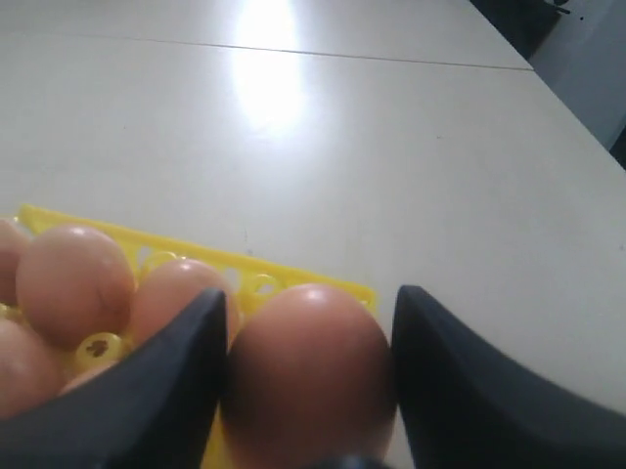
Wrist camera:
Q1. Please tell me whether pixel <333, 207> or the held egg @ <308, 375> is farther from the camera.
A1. pixel <333, 207>

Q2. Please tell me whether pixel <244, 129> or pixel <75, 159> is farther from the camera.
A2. pixel <244, 129>

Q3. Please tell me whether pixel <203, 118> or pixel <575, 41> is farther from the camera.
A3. pixel <575, 41>

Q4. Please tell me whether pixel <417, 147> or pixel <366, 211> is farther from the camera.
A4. pixel <417, 147>

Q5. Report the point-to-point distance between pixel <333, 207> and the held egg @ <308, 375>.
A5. about 24.5 cm

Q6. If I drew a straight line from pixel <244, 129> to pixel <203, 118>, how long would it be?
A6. about 3.9 cm

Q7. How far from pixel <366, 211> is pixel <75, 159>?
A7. about 21.7 cm

